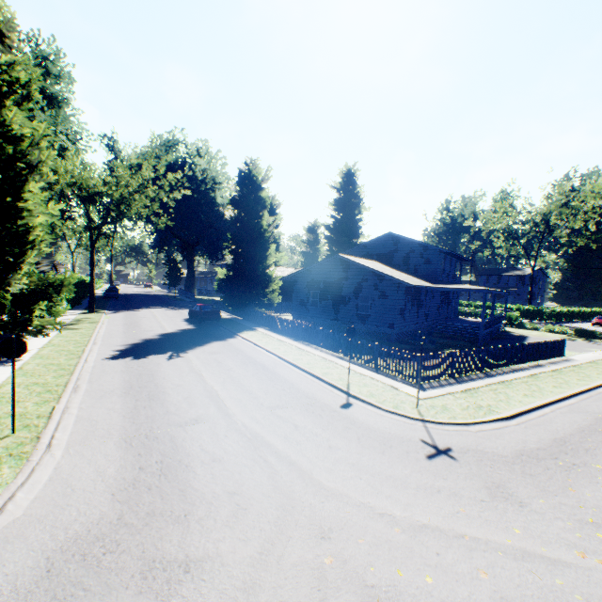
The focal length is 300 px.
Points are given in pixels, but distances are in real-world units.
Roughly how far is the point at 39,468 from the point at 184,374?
6.45 meters

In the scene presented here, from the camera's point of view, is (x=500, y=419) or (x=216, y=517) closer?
(x=216, y=517)

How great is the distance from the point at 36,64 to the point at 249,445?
137 ft

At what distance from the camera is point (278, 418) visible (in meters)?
9.00

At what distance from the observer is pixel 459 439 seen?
8.23m

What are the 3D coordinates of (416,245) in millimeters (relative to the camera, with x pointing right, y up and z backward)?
(11981, 5819, -31297)

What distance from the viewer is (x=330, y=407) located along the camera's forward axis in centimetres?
999

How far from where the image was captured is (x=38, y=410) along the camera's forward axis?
332 inches

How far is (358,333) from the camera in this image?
2453 cm

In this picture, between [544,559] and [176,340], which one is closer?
[544,559]

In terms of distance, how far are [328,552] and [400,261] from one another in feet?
101

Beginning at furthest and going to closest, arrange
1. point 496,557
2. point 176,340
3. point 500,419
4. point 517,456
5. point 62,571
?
point 176,340 → point 500,419 → point 517,456 → point 496,557 → point 62,571

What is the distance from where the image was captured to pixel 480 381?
13555 millimetres

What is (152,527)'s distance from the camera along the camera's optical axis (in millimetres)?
4828

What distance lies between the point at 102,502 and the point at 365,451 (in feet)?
18.0

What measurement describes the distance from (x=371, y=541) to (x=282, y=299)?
42.9 meters

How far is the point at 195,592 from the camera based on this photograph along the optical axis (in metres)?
3.87

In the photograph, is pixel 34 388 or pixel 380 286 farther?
pixel 380 286

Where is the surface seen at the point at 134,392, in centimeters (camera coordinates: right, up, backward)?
(-572, -316, -1037)

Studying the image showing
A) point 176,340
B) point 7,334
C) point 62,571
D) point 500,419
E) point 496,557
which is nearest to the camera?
point 62,571

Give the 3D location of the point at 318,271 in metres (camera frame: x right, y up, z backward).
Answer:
(1.56, 2.65, -26.97)

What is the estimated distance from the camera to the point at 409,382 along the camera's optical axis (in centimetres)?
1286

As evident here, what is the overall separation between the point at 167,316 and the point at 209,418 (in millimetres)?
24490
